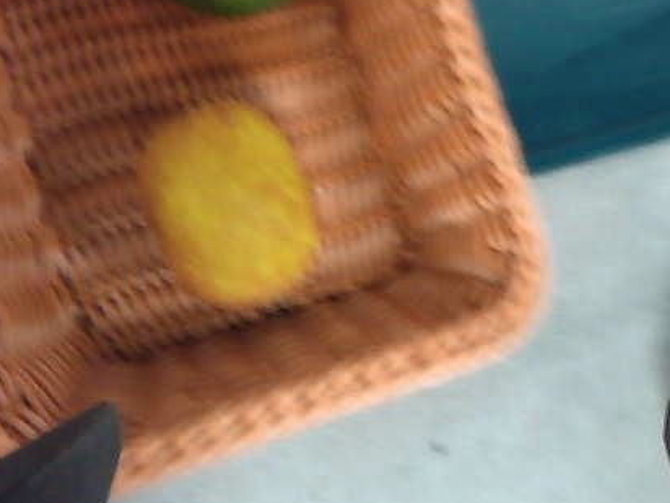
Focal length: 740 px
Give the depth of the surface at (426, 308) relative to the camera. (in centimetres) Around 26.7 centimetres.
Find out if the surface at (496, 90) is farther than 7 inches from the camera Yes.
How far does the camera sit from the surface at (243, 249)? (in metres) Somewhere near 0.246 metres.
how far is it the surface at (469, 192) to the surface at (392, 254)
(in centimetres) Estimated: 4.9 centimetres.
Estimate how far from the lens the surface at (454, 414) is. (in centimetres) It's roughly 30.8 centimetres from the lens.
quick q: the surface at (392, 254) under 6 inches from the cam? No.
